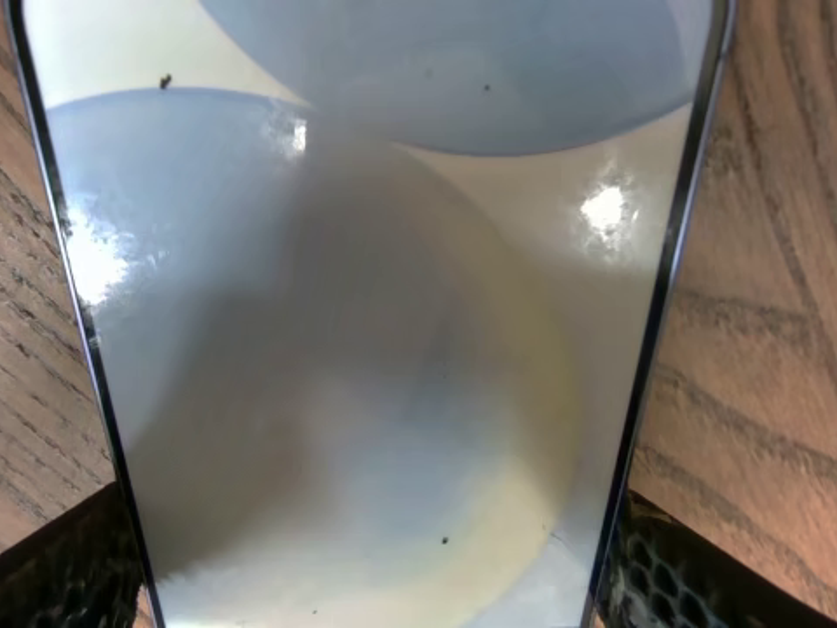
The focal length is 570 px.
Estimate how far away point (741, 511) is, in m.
0.097
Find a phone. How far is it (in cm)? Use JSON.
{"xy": [370, 184], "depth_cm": 6.3}
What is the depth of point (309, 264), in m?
0.067
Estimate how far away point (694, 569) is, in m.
0.067
